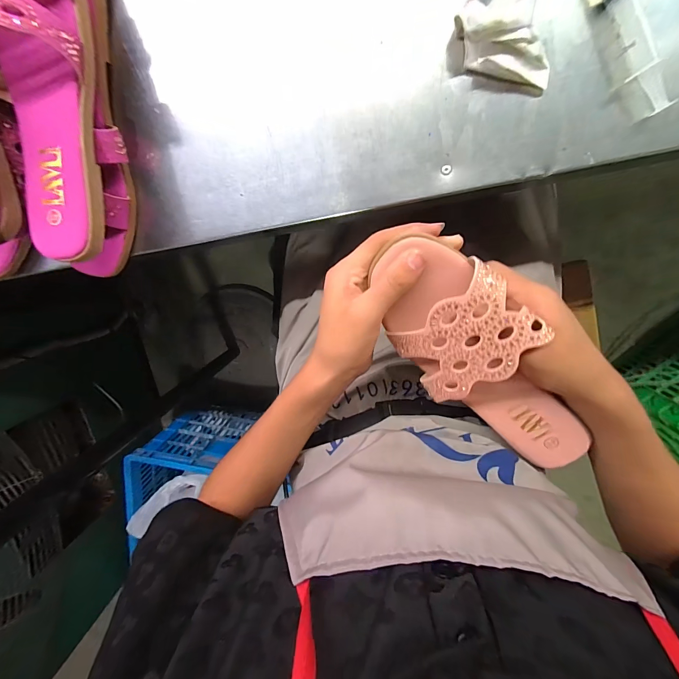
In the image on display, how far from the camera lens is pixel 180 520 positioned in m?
0.280

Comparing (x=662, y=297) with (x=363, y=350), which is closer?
(x=363, y=350)

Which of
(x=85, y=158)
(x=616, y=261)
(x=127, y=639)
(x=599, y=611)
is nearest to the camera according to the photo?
(x=599, y=611)

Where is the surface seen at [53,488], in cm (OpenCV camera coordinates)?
(-44.1, 23.0, 50.0)

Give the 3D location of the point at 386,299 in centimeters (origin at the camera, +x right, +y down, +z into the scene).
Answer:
(3.5, -3.0, 24.2)

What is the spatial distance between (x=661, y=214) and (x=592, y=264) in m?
0.197

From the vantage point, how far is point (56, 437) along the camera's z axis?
90.2 centimetres

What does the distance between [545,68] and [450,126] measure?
7.5cm

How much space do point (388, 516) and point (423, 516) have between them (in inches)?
0.84

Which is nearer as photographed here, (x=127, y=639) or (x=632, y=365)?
(x=127, y=639)

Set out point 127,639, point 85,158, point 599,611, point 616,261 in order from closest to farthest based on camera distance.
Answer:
point 599,611 → point 127,639 → point 85,158 → point 616,261

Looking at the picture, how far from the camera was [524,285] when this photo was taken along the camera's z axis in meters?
0.249

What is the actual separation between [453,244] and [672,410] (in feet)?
3.235

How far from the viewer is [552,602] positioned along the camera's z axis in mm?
165

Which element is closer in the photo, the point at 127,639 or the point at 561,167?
the point at 127,639

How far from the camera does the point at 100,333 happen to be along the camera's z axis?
1.044 m

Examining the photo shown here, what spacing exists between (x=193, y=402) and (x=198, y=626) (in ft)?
4.139

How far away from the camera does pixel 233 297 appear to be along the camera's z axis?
1.131 meters

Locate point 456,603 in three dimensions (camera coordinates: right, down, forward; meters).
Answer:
(0.055, 0.124, 0.152)

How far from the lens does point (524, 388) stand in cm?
27.8

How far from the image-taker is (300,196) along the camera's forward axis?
302mm

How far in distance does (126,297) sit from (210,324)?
1.003 feet

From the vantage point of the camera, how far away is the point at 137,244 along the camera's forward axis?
0.340 meters
